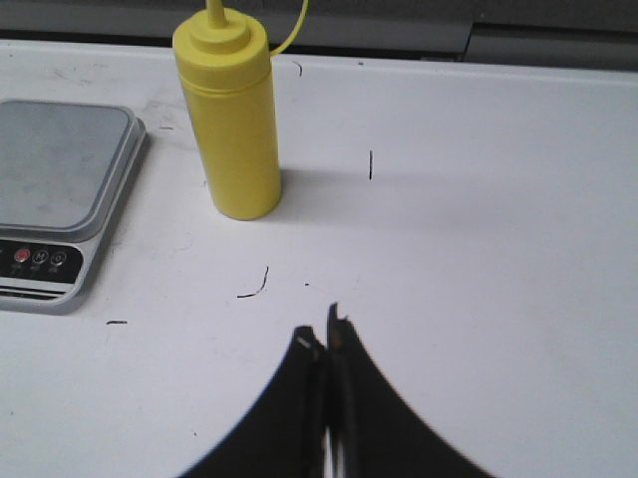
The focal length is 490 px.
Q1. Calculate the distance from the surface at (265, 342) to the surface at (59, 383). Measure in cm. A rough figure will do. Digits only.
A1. 15

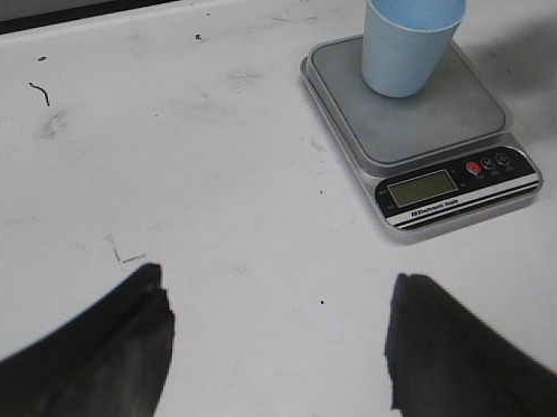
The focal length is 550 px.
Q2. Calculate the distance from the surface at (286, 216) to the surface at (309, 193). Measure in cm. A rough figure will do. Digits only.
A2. 3

